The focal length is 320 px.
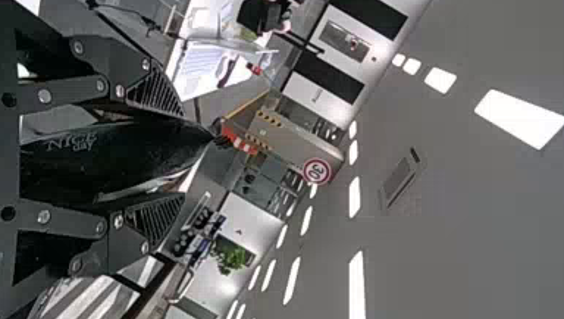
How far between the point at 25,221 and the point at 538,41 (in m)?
3.954

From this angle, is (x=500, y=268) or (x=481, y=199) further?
(x=481, y=199)

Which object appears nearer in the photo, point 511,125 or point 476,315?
point 476,315

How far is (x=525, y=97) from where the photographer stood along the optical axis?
2.698m

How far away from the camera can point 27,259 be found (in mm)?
115

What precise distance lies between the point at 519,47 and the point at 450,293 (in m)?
2.617

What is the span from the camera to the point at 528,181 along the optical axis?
2168mm

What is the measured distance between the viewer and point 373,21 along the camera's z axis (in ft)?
27.628

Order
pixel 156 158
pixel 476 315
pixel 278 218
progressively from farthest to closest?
pixel 278 218, pixel 476 315, pixel 156 158

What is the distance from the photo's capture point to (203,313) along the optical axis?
933.6cm

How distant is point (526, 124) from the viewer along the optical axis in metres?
2.456

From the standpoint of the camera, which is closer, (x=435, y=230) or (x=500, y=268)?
(x=500, y=268)

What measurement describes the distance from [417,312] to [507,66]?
8.650ft

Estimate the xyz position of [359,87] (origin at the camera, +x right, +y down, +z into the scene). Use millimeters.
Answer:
(2187, -2047, 8961)

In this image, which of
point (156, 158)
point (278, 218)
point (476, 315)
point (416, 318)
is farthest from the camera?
point (278, 218)

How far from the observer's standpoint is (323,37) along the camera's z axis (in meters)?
8.660

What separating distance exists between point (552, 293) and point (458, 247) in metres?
0.840

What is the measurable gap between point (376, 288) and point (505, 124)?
2028mm

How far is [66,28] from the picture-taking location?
1.553 meters

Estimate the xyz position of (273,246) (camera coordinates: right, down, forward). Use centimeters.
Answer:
(-25.0, 270.0, 993.9)

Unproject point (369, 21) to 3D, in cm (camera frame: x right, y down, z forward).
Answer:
(234.9, -372.0, 843.6)

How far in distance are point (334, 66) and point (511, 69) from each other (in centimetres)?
603.3

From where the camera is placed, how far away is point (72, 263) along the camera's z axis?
12.3 centimetres
